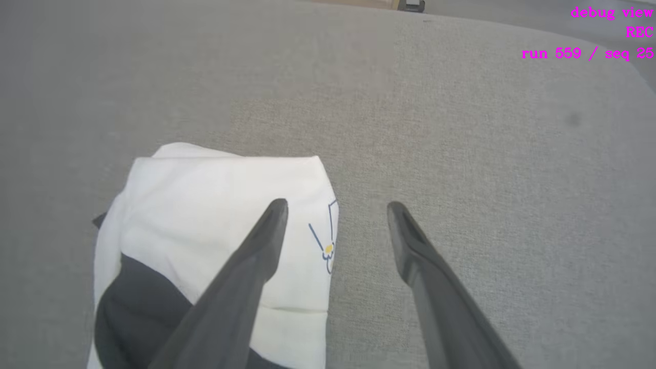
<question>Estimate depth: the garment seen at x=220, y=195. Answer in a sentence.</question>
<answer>The range from the camera to the garment seen at x=220, y=195 is 17.4 centimeters.</answer>
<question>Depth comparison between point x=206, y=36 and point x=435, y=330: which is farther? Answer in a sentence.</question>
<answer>In terms of distance to the camera, between point x=206, y=36 and point x=435, y=330 the larger belongs to point x=206, y=36.</answer>
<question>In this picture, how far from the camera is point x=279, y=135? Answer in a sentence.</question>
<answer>The depth at point x=279, y=135 is 24.8 centimeters.</answer>
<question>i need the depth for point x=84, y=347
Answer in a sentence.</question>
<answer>By my estimate, point x=84, y=347 is 20.0 centimeters from the camera.</answer>
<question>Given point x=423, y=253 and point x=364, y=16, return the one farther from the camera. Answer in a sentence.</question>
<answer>Out of point x=423, y=253 and point x=364, y=16, the one further from the camera is point x=364, y=16.</answer>
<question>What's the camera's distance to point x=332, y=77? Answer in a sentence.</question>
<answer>Point x=332, y=77 is at a depth of 27.5 centimeters.</answer>
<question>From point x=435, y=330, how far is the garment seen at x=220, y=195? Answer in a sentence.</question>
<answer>The real-world distance between point x=435, y=330 and the garment seen at x=220, y=195 is approximately 15.3 centimeters.</answer>
